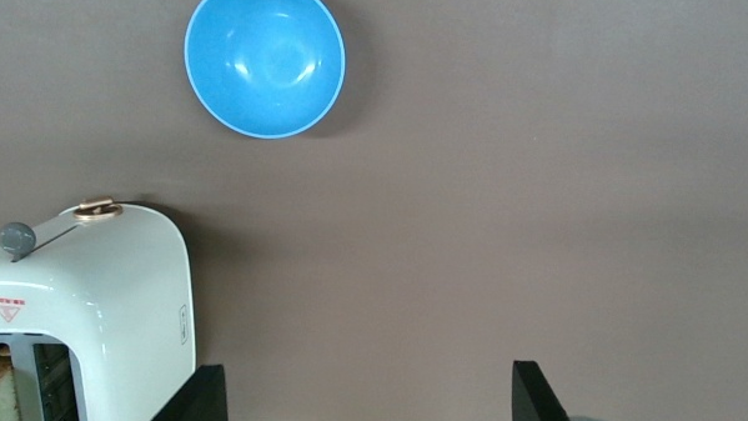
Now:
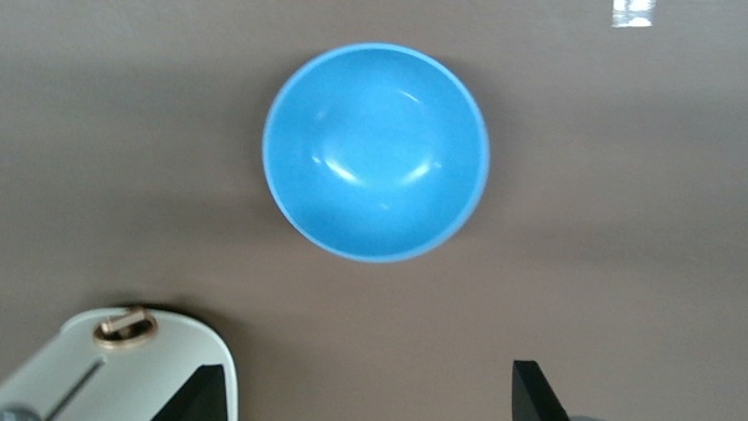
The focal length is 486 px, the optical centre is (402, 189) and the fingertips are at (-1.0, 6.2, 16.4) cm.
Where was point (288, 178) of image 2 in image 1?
[211, 86]
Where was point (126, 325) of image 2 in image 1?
[97, 205]
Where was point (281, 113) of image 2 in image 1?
[196, 32]
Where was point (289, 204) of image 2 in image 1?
[212, 103]
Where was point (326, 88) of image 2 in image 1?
[227, 12]
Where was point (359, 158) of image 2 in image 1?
[261, 66]
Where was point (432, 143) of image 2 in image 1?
[310, 49]
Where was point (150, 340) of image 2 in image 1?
[116, 216]
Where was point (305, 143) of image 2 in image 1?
[220, 58]
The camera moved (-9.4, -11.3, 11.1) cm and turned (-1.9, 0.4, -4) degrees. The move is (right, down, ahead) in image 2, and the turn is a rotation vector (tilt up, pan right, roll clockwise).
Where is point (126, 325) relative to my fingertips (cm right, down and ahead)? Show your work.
Match in image 1: (97, 205)
Lens distortion: small
Corrected for the turn = (97, 205) rotated by (1.9, -0.4, 4) degrees = (92, 167)
Disparity in y = 167 - 325 = -158 px
Pixels from centre = 167 - 189 = -22 px
Depth = (focal length · move down - pixels from centre · move ahead) / disparity = (486 · (-11.3) - (-22) · 11.1) / (-158) = (-5491.8 - (-244.2)) / (-158) = -5247.6 / (-158) = 33.2 cm
Right of the camera ≈ -19.0 cm
Down from the camera ≈ 9.4 cm
From the fingertips = (right, down, depth) - fingertips = (-19.0, 9.4, 33.2) - (-1.0, 6.2, 16.4) = (-18.0, 3.2, 16.8) cm
If I closed now, would that point be between the fingertips? no
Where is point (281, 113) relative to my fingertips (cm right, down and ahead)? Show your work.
Match in image 1: (196, 32)
Lens distortion: small
Corrected for the turn = (196, 32) rotated by (1.9, -0.4, 4) degrees = (202, -1)
Disparity in y = -1 - 113 = -114 px
Pixels from centre = -1 - 189 = -190 px
Depth = (focal length · move down - pixels from centre · move ahead) / disparity = (486 · (-11.3) - (-190) · 11.1) / (-114) = (-5491.8 - (-2109)) / (-114) = -3382.8 / (-114) = 29.7 cm
Right of the camera = (x - centre x) · depth / focal length = (281 - 402) · 29.7 / 486 = -7.4 cm
Down from the camera = (y - centre y) · depth / focal length = (113 - 189) · 29.7 / 486 = -4.6 cm
From the fingertips = (right, down, depth) - fingertips = (-7.4, -4.6, 29.7) - (-1.0, 6.2, 16.4) = (-6.4, -10.8, 13.3) cm
If I closed now, would that point be between the fingertips? no
